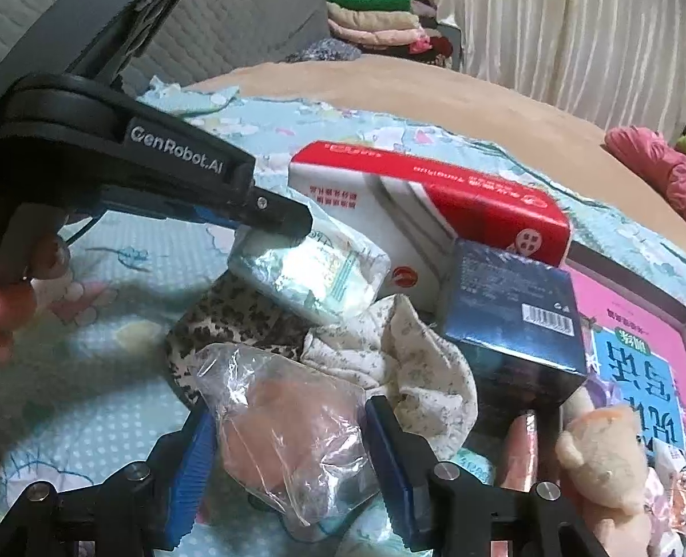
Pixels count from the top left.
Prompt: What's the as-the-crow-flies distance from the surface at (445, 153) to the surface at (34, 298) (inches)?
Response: 19.6 inches

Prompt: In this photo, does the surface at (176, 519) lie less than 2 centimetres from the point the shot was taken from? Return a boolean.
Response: False

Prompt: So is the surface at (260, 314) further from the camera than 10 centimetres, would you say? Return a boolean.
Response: True

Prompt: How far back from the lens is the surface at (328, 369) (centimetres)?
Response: 15.6 centimetres

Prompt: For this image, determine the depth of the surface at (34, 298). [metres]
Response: 0.089 metres

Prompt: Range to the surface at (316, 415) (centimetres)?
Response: 9.4 centimetres

